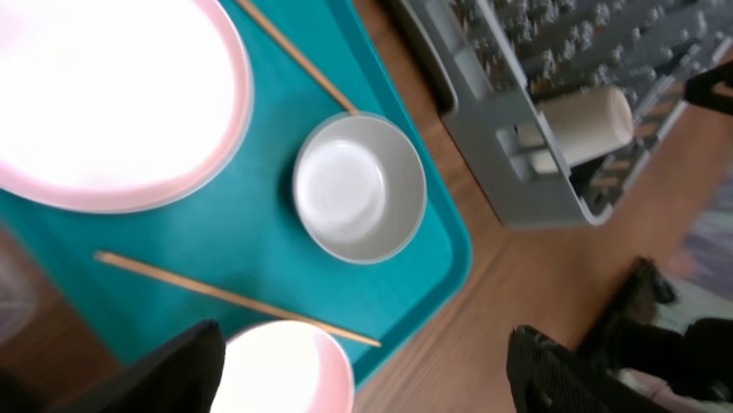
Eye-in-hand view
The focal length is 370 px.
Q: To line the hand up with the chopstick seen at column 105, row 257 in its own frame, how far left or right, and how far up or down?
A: 0.183 m left / 0.072 m down
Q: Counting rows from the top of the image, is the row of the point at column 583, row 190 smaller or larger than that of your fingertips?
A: Smaller
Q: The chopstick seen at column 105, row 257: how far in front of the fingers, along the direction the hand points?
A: Roughly 0.145 m
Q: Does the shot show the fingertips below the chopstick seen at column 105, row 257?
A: Yes
